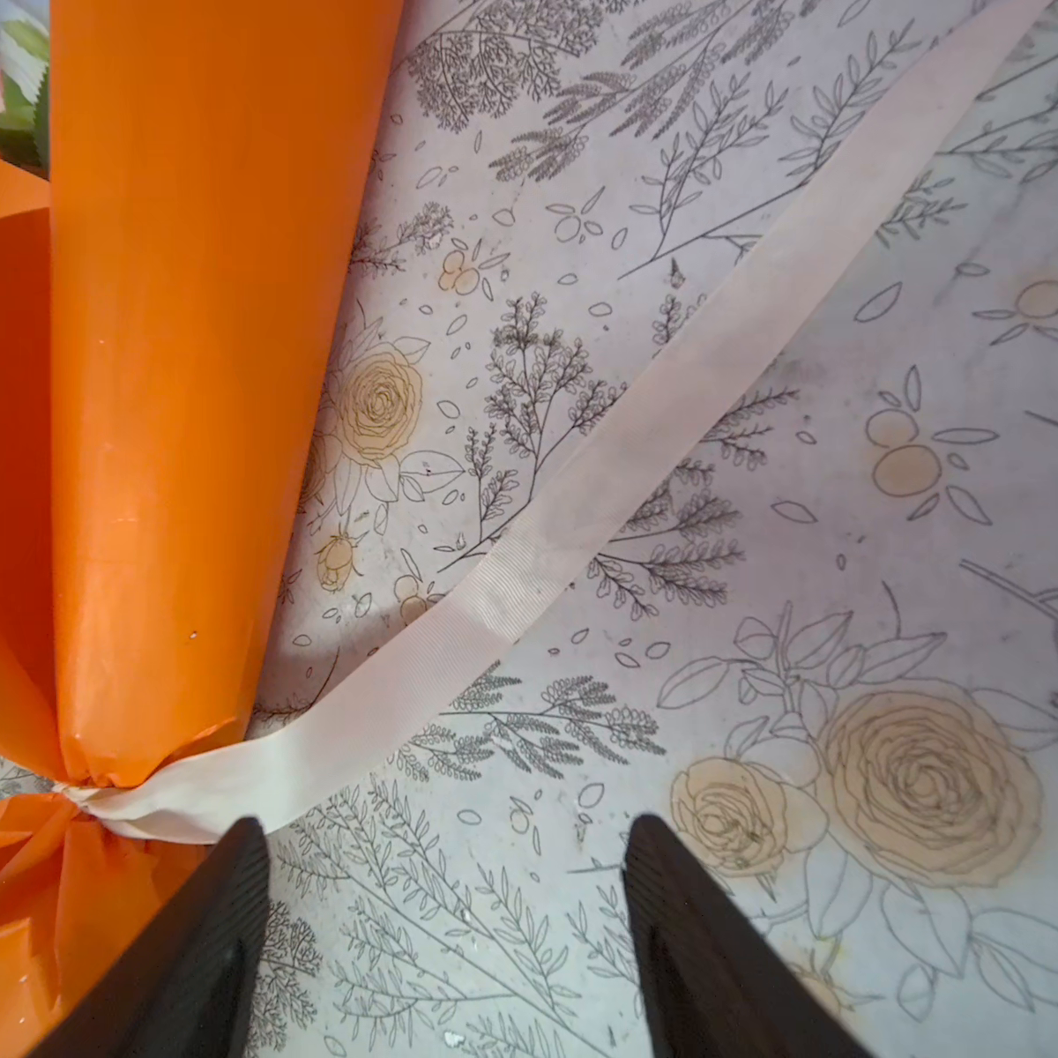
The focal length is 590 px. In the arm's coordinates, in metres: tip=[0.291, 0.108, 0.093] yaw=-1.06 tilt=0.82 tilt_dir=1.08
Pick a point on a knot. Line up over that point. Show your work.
Knot: pixel (80, 791)
Where the gripper would land: (591, 762)
Gap right in the image ~ -0.161 m
Gap up in the image ~ -0.014 m
Image right, in the arm's axes = (cos(yaw), sin(yaw)) = (cos(-1.06), sin(-1.06)) = (0.489, -0.872)
Image up, in the arm's axes = (-sin(yaw), cos(yaw)) = (0.872, 0.489)
Move = gap right * image right + gap up * image up = -0.161 * (0.489, -0.872) + (-0.014) * (0.872, 0.489) = (-0.091, 0.134) m
Goal = tip + move = (0.291, 0.108) + (-0.091, 0.134) = (0.200, 0.242) m
Length of the move = sqrt((-0.091)**2 + 0.134**2) = 0.162 m
Lined up before moving (within 0.02 m)? 0.162 >= 0.02, so no
